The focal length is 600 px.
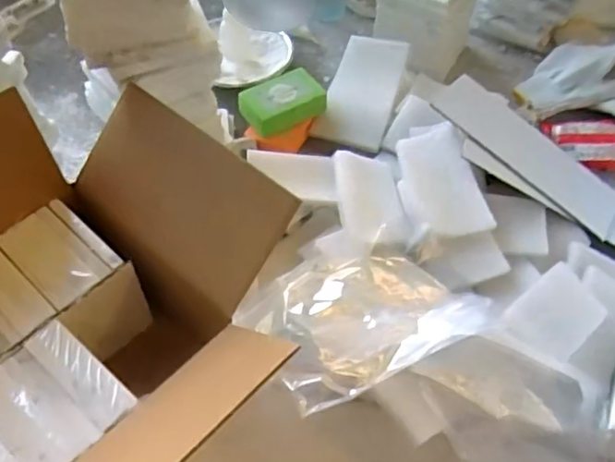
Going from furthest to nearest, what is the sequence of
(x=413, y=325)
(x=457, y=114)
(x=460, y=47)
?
(x=460, y=47)
(x=457, y=114)
(x=413, y=325)

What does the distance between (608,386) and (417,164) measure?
0.272 metres

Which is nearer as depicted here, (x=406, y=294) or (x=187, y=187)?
(x=187, y=187)

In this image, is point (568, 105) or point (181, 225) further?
point (568, 105)

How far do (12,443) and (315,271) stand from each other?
0.914 ft

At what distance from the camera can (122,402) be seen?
432 mm

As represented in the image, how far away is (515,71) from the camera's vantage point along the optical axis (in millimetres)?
814

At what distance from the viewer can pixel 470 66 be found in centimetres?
82.3

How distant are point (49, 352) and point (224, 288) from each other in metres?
0.140

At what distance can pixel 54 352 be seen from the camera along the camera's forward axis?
454 mm

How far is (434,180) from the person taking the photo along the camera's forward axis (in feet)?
1.968

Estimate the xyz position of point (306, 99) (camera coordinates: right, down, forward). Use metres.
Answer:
(-0.002, -0.154, 0.699)

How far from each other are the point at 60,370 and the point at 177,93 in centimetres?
28.3

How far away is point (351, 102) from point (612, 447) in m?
0.456

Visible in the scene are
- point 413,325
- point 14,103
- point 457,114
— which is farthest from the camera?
point 457,114

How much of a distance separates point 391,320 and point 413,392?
0.069 meters

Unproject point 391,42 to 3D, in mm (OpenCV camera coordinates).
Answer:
(104, -233, 737)

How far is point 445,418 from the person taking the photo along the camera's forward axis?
49.4 centimetres

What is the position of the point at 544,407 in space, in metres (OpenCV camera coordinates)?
(0.199, 0.148, 0.501)

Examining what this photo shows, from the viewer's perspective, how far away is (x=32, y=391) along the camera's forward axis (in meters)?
0.439

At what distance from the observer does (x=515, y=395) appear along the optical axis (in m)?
0.505

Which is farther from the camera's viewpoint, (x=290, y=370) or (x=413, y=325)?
(x=413, y=325)

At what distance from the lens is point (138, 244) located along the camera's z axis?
52.3 centimetres
